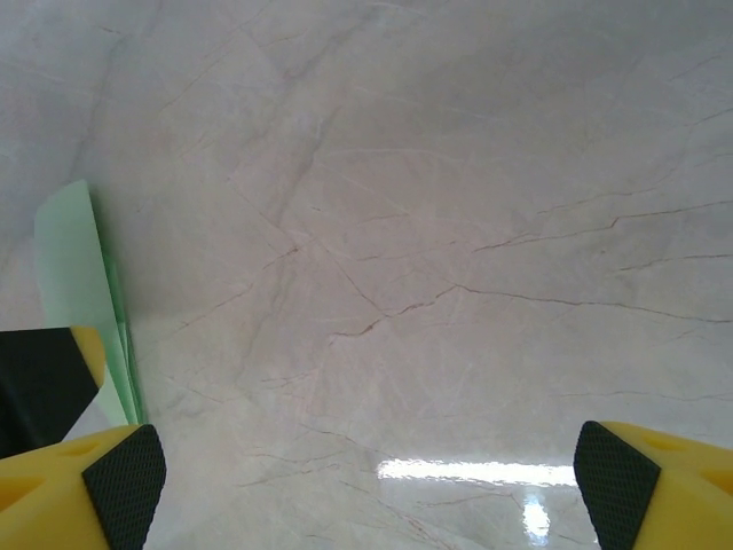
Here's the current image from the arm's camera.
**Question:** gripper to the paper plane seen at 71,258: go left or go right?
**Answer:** left

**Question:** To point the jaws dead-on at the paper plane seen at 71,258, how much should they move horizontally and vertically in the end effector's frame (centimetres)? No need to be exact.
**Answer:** left: 22 centimeters; down: 6 centimeters

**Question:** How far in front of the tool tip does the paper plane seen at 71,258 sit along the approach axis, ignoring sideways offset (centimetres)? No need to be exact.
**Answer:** 23 centimeters

